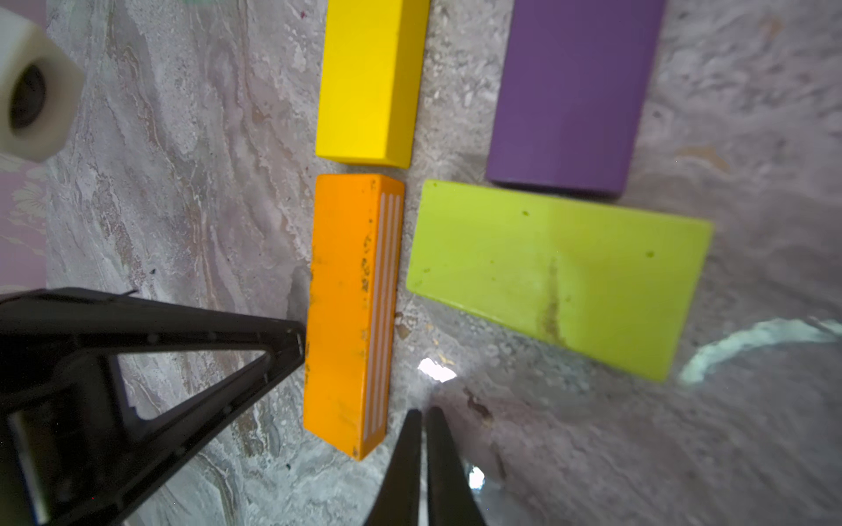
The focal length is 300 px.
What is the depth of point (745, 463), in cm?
6.2
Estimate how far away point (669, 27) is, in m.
0.064
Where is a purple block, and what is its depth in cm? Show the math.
Position in the image: (580, 53)
Edge pixels: (502, 78), (642, 102)
Size in the image = sqrt((642 - 502)^2 + (102 - 78)^2) = 142 px
Real size: about 2.8 cm
Depth = focal length * real size / size in the image = 300 * 2.8 / 142 = 5.9 cm
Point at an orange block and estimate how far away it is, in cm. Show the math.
Position in the image: (358, 222)
Edge pixels: (341, 450), (360, 174)
Size in the image = sqrt((360 - 341)^2 + (450 - 174)^2) = 277 px
Real size: about 8.6 cm
Depth = focal length * real size / size in the image = 300 * 8.6 / 277 = 9.3 cm
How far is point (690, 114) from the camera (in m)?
0.064
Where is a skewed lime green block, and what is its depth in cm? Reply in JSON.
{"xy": [583, 275], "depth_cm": 6.2}
